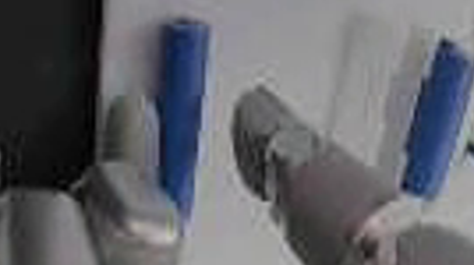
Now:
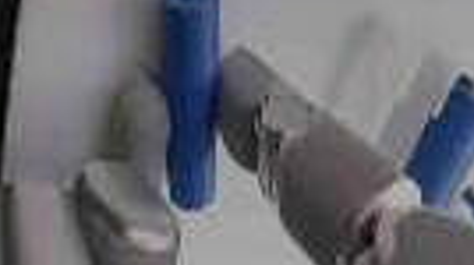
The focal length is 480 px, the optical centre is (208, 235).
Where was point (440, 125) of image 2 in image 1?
[432, 83]
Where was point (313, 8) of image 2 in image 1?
[317, 17]
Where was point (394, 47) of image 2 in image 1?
[384, 33]
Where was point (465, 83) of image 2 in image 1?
[446, 44]
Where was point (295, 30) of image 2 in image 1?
[306, 37]
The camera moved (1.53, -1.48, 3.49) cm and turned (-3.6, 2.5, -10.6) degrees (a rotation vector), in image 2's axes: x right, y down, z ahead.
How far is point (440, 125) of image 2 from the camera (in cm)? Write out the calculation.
Match in image 1: (432, 83)
Lens distortion: too large to triangulate
Depth by eye: about 17.0 cm
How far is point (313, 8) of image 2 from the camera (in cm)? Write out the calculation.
Match in image 1: (317, 17)
Lens distortion: too large to triangulate
Depth by eye: about 13.4 cm
